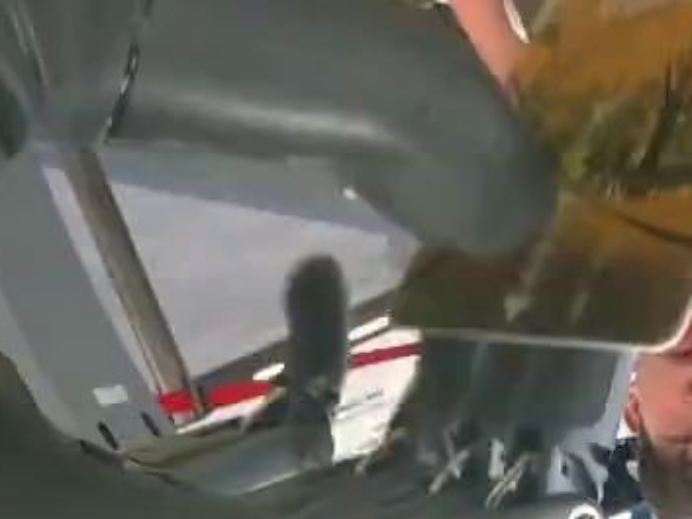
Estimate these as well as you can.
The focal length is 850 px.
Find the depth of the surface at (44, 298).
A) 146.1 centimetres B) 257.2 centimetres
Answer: A
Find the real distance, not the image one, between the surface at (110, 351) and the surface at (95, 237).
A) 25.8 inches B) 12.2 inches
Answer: A
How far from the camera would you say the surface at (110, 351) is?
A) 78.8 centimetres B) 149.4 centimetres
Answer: B
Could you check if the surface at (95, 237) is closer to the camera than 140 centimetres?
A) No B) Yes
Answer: A
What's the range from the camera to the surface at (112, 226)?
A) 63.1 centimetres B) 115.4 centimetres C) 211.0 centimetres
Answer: C
